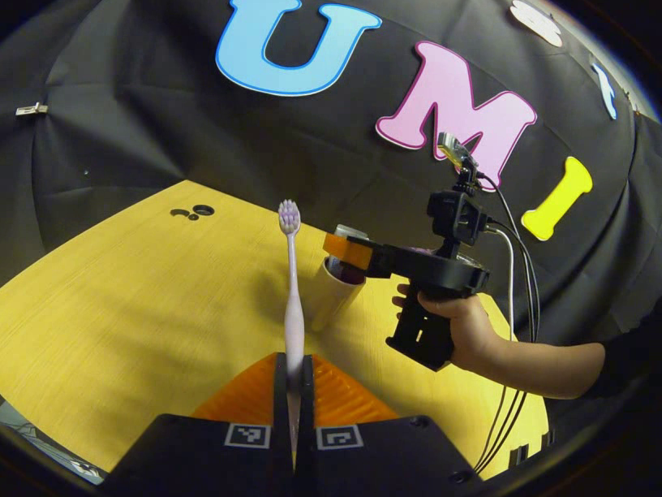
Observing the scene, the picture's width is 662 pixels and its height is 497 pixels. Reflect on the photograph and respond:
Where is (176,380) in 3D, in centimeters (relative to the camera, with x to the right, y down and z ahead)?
(-16.2, 16.7, 21.2)

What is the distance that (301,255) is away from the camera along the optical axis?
0.564m

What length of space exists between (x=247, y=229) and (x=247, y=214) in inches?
3.15

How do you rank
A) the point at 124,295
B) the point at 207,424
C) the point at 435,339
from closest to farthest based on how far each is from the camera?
the point at 207,424 → the point at 435,339 → the point at 124,295

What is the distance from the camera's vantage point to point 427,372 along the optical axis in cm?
39.3

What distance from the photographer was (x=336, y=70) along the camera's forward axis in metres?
0.417

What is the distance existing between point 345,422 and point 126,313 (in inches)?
12.47

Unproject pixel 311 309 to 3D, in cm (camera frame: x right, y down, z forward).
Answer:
(-2.7, 10.2, 37.6)

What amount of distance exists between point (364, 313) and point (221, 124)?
0.568 meters

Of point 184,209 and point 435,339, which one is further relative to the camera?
point 184,209

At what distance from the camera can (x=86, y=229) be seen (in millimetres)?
469

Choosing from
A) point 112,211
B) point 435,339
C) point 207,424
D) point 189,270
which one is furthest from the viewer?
point 112,211

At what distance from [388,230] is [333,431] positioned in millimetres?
640

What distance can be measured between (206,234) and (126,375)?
356 mm

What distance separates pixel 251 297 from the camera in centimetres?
38.7

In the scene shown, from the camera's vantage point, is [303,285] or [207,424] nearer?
[207,424]

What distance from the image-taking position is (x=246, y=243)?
51.2 cm

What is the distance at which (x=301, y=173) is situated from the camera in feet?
1.948

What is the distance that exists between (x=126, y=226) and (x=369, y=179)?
0.536 m

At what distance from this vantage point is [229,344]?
29.3cm

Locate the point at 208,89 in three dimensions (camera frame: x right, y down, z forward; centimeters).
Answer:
(-26.1, -40.9, 43.4)

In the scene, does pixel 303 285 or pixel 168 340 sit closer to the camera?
pixel 168 340

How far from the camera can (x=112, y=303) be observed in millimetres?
243
